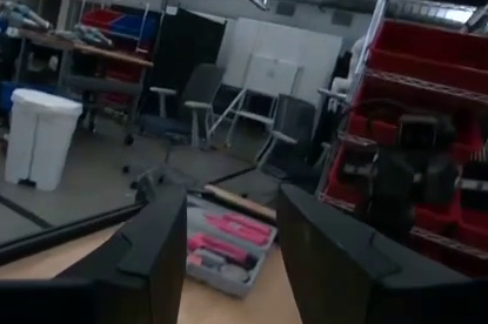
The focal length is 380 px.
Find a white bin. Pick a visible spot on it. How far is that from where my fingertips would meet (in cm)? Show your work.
Where the fingertips would meet: at (234, 202), depth ≈ 11.0 cm
White bin: at (46, 114), depth ≈ 246.6 cm
Ahead = object depth - fingertip depth = 246.6 - 11.0 = 235.6 cm
Right of the fingertips ≈ -99.9 cm
Down from the fingertips ≈ -15.9 cm
Distance = √(ahead² + right² + down²) = √(235.6² + (-99.9)² + (-15.9)²) = 256.4 cm
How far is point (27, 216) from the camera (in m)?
2.199
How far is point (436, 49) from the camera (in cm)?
179.8
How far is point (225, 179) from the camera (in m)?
3.928
